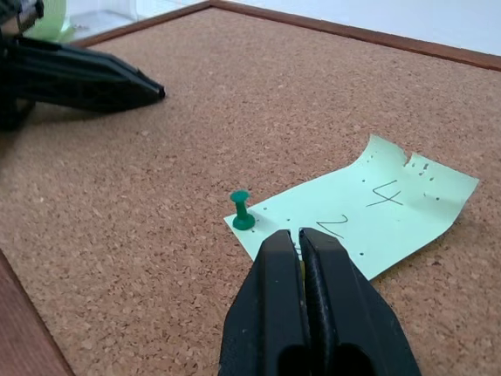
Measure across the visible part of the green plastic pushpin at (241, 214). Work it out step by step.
True size ≈ 1.4 cm
Endpoints: (236, 190), (245, 229)
Size in the image = √((245 - 236)² + (229 - 190)²) = 40 px
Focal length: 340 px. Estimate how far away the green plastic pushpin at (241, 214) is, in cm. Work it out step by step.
Distance = focal length · true size / size in the image = 340 · 1.4 / 40 = 11.9 cm
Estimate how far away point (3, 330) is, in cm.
9.9
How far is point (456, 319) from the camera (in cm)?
9.4
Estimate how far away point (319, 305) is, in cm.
6.9
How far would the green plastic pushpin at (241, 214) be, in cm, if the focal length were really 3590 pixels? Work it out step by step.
Distance = focal length · true size / size in the image = 3590 · 1.4 / 40 = 125.7 cm
